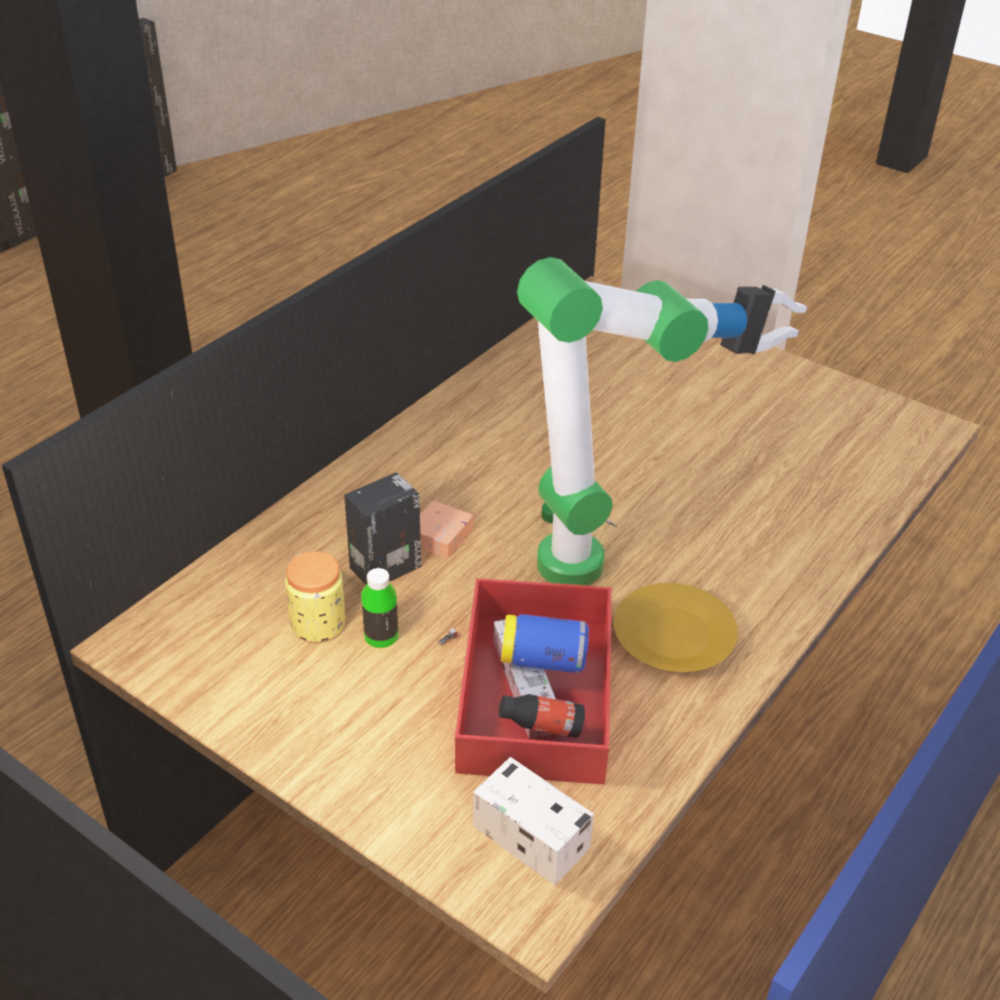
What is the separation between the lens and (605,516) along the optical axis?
6.352 feet

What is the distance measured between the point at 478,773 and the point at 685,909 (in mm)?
755

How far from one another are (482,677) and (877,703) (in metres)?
1.147

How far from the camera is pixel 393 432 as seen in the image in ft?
7.528

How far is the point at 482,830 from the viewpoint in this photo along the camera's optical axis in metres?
1.647

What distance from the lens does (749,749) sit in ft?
8.390

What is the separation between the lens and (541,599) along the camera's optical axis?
6.282 feet

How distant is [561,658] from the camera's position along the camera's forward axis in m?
1.769

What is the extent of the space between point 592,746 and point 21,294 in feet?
9.139

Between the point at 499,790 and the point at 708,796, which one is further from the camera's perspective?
the point at 708,796

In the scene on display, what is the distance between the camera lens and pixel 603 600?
1.906m

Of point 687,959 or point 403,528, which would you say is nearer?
point 403,528

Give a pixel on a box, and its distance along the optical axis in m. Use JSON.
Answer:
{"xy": [532, 820], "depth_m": 1.581}

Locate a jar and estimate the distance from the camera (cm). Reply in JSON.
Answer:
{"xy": [315, 596], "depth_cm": 183.8}

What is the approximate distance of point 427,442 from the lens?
2.274 meters

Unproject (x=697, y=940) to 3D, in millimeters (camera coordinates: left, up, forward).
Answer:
(-342, -762, 2234)

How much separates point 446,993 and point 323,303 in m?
1.152

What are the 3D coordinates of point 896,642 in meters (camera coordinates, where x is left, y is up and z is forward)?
(-0.856, -0.308, 2.789)

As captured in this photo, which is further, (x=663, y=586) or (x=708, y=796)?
(x=708, y=796)
